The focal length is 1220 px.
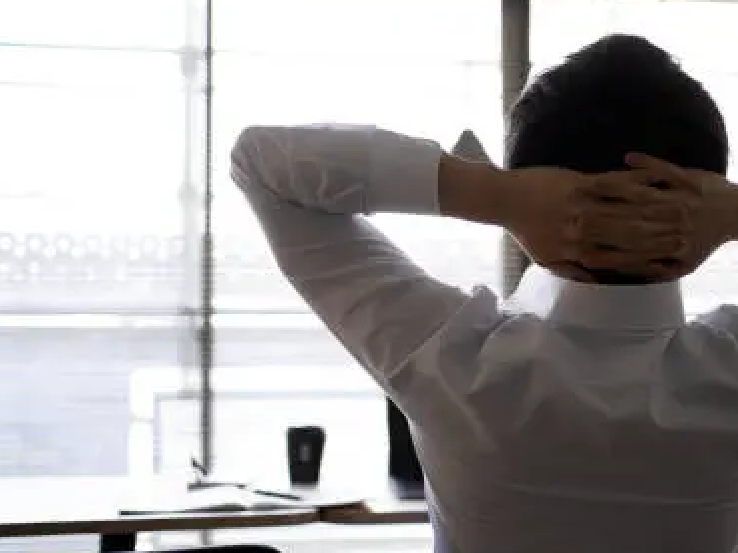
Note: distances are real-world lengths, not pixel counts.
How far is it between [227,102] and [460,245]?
0.92 meters

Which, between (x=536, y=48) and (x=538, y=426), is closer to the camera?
(x=538, y=426)

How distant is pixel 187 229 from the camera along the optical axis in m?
4.10

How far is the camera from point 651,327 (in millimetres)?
1062

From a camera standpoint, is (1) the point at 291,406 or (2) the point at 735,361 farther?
(1) the point at 291,406

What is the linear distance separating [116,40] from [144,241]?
674 mm

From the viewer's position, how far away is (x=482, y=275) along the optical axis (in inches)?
167

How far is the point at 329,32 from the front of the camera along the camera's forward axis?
4.23 meters

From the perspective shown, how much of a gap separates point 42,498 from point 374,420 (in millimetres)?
1585

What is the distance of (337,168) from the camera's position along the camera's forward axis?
3.47 feet

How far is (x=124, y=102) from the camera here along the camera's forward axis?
4.10m

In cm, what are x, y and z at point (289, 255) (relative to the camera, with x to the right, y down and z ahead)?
(-7, -2, 108)

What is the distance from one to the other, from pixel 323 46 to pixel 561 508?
11.0ft

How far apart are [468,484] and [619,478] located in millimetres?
127

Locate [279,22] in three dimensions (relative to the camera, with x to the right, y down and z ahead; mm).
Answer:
(-304, -865, 4206)

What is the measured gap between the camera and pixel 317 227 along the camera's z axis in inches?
42.5

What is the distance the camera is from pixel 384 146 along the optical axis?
1.06 m

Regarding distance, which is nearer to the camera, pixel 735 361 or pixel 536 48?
pixel 735 361

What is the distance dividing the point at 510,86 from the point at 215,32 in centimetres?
103

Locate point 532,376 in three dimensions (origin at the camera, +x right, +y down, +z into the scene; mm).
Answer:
(135, 83, 1005)

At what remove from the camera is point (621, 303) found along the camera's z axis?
1057mm
